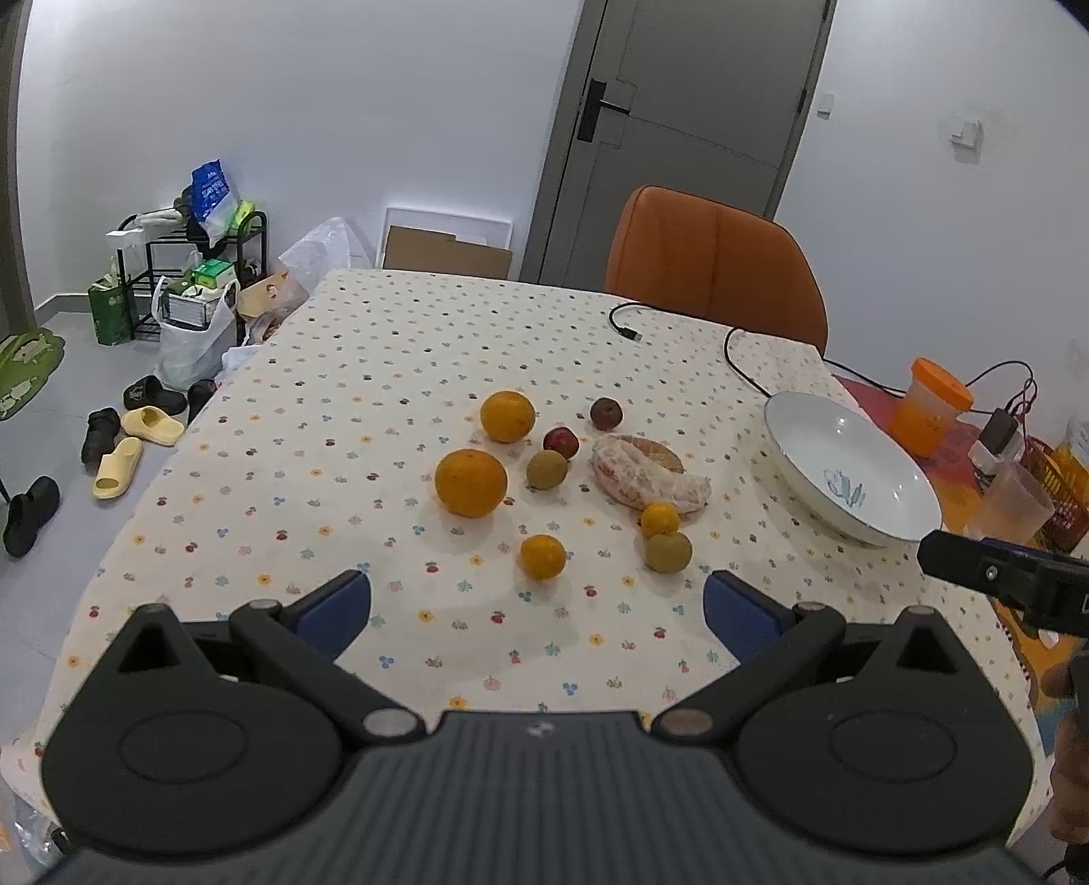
width (the small orange at 508,416): 3.8 cm
viewer distance to the large orange at 470,477: 28.7 cm
the small orange at 508,416 range from camera: 35.1 cm
width across the large orange at 470,477: 4.3 cm
